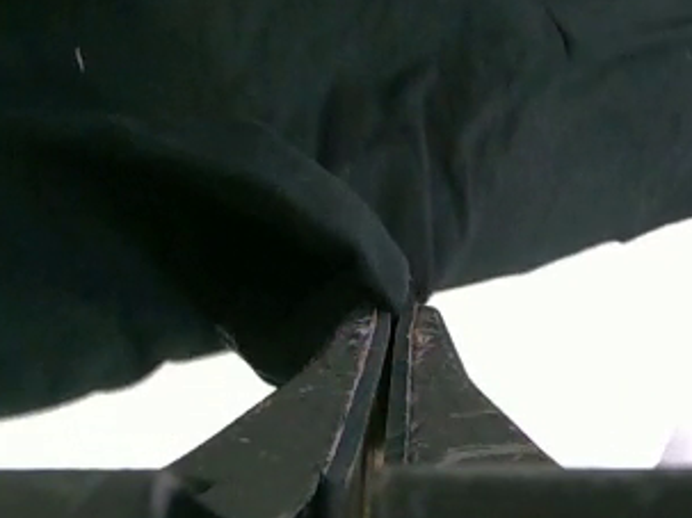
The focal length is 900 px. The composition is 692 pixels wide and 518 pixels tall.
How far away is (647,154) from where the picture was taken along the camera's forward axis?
1.371 feet

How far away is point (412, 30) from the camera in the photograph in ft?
0.783

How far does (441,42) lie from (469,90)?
0.073ft

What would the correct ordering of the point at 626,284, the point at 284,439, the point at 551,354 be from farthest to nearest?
the point at 626,284 > the point at 551,354 > the point at 284,439

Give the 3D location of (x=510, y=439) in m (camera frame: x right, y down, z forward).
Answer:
(0.016, 0.018, 0.087)

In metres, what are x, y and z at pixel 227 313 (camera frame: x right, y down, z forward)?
(-0.027, 0.013, 0.212)

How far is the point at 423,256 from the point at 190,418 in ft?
0.276

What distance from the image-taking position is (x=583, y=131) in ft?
1.139

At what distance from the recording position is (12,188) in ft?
0.573

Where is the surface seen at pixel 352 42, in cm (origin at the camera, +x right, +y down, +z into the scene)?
(0.2, -5.5, 22.5)

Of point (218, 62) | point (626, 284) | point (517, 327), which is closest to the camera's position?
point (218, 62)

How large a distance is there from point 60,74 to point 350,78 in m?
0.080

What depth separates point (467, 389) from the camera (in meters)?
0.103

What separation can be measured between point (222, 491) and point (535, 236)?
29.9 cm

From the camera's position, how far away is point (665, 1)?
35.6cm

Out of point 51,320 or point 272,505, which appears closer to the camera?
point 272,505

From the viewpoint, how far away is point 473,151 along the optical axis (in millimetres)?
277

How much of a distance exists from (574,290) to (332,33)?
302 millimetres

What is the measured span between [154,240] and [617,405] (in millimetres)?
519

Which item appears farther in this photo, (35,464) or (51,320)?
(35,464)

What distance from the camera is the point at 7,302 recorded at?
18.4cm

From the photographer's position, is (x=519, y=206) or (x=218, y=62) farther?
(x=519, y=206)

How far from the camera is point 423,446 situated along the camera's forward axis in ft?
0.281
